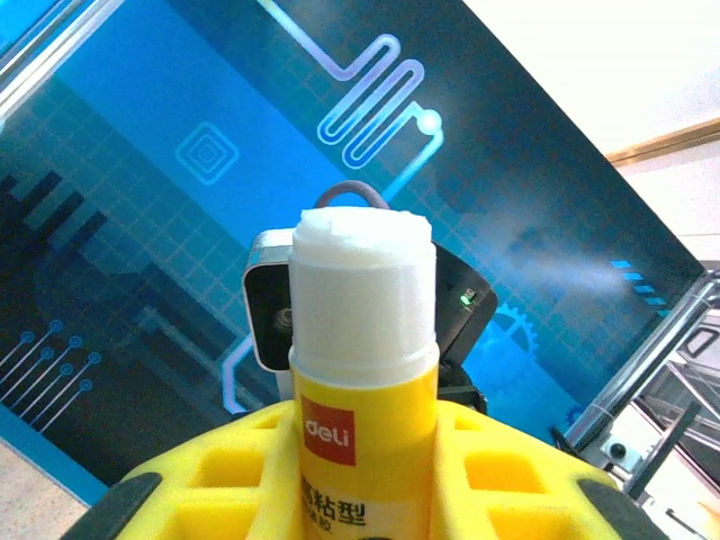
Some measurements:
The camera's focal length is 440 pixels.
Query: Give me the range from the camera to the surface at column 560, row 219.
Result: Approximately 74.0 centimeters
Query: Which is closer to the camera if you compare the surface at column 457, row 118 and the glue stick at column 362, row 372?
Result: The glue stick at column 362, row 372
Query: Depth of the surface at column 54, row 185 from the viewer?
Result: Approximately 64.5 centimeters
Query: How far does the camera sit from the surface at column 374, row 64?
Result: Approximately 68.7 centimeters
